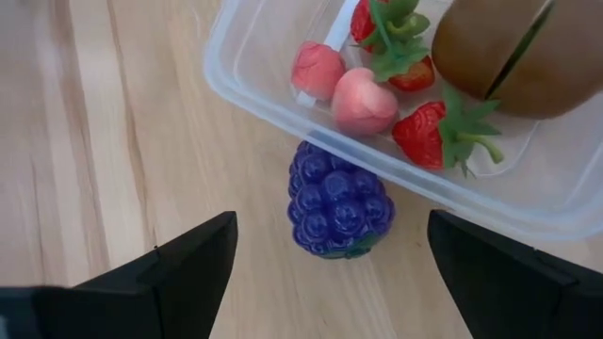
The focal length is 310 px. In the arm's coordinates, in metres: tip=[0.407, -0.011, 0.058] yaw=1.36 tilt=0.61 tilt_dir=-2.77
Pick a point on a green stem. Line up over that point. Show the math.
Green stem: pixel (464, 137)
Going straight down, the gripper lands at: (343, 221)
Gap right in the image ~ 0.048 m
Gap up in the image ~ 0.034 m
Image right, in the arm's axes = (cos(yaw), sin(yaw)) = (cos(1.36), sin(1.36)) = (0.209, 0.978)
Image up, in the arm's axes = (-sin(yaw), cos(yaw)) = (-0.978, 0.209)
Move = gap right * image right + gap up * image up = 0.048 * (0.209, 0.978) + 0.034 * (-0.978, 0.209) = (-0.023, 0.054) m
New position = tip + move = (0.407, -0.011) + (-0.023, 0.054) = (0.384, 0.043) m
Distance to move = sqrt((-0.023)**2 + 0.054**2) = 0.059 m
Lined up to begin with (within 0.02 m)? 0.059 >= 0.02, so no
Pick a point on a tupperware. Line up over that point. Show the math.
Tupperware: pixel (532, 197)
Going straight down, the gripper lands at: (343, 221)
Gap right in the image ~ 0.080 m
Gap up in the image ~ 0.010 m
Image right, in the arm's axes = (cos(yaw), sin(yaw)) = (cos(1.36), sin(1.36)) = (0.209, 0.978)
Image up, in the arm's axes = (-sin(yaw), cos(yaw)) = (-0.978, 0.209)
Move = gap right * image right + gap up * image up = 0.080 * (0.209, 0.978) + 0.010 * (-0.978, 0.209) = (0.007, 0.080) m
New position = tip + move = (0.407, -0.011) + (0.007, 0.080) = (0.414, 0.069) m
Distance to move = sqrt(0.007**2 + 0.080**2) = 0.080 m
Lined up to begin with (within 0.02 m)? 0.080 >= 0.02, so no
